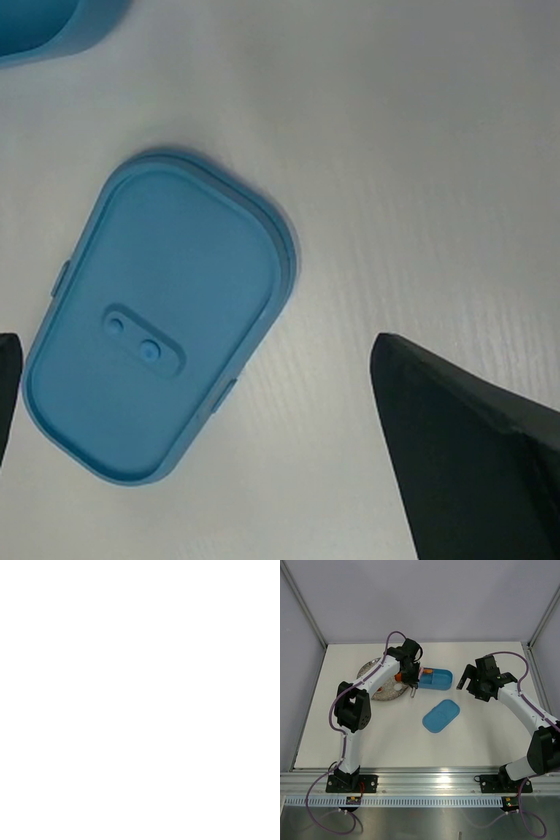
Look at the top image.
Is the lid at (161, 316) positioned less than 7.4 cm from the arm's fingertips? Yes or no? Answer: no
